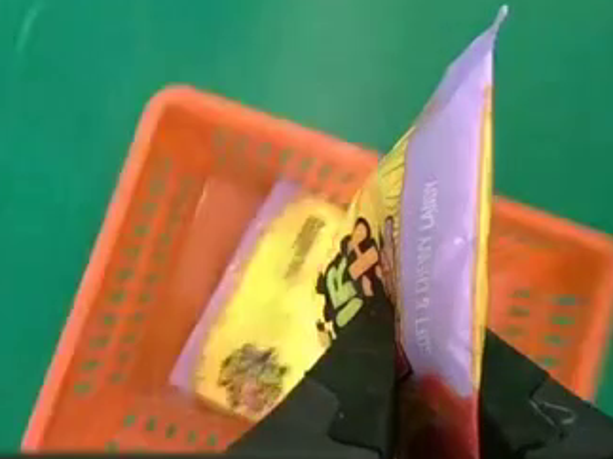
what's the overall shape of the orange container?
rectangular

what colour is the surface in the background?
green

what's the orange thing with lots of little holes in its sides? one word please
basket

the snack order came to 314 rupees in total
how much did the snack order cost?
314 rupees

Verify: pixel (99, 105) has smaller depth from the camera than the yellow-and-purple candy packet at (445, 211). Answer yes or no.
no

